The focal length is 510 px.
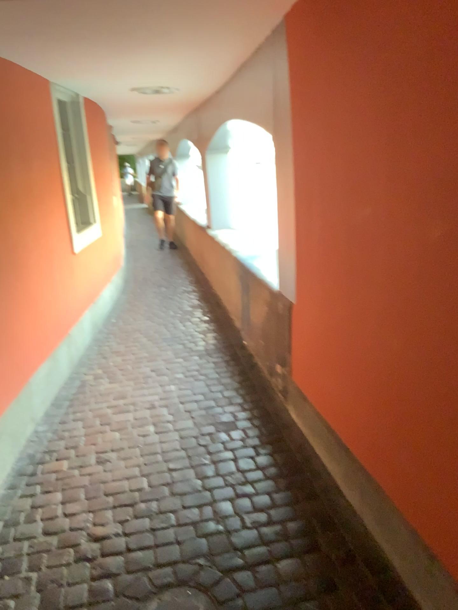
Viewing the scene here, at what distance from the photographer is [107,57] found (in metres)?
2.83

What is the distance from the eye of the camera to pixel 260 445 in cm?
254

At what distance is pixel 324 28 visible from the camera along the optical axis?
74.1 inches

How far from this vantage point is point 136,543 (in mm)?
1955

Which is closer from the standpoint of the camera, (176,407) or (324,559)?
(324,559)

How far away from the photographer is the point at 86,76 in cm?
345

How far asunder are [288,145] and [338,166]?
65cm

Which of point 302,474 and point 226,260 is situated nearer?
point 302,474

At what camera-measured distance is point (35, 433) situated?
8.91 feet

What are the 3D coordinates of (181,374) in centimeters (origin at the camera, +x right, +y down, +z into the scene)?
(-33, 48, 346)

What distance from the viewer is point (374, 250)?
170cm

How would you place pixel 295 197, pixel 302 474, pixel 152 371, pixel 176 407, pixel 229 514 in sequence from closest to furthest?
pixel 229 514, pixel 302 474, pixel 295 197, pixel 176 407, pixel 152 371

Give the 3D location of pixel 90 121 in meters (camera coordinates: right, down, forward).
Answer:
(-1.29, -1.68, 4.74)

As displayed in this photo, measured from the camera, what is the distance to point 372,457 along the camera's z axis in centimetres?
188

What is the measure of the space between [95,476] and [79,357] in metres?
1.52

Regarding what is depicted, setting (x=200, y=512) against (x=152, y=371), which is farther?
(x=152, y=371)

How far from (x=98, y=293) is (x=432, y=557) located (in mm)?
3785

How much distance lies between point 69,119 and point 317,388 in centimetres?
284

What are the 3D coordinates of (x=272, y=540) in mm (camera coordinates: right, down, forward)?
(157, 889, 1912)

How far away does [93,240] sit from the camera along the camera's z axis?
4570mm

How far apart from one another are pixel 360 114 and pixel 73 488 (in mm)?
1947

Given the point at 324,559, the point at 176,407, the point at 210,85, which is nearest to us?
the point at 324,559

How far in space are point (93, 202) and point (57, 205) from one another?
3.64 feet
